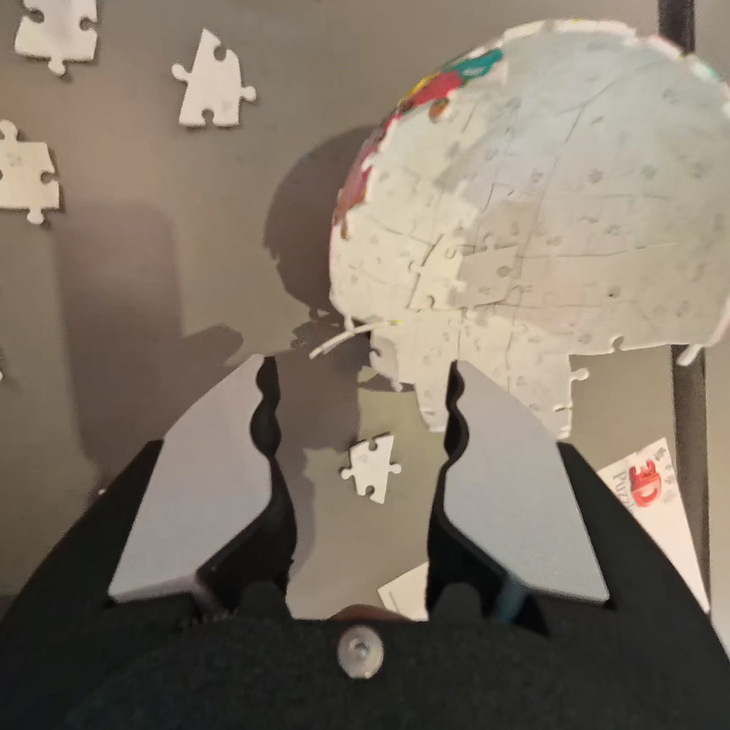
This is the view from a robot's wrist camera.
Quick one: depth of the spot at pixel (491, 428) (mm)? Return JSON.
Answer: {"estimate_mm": 92}
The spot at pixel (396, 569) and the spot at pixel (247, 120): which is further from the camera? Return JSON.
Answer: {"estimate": "spot at pixel (396, 569)"}
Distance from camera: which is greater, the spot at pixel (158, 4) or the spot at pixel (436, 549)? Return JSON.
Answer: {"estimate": "spot at pixel (158, 4)"}
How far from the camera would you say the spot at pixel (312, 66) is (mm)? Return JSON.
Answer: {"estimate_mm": 189}
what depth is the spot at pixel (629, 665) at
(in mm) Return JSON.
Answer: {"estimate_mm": 49}
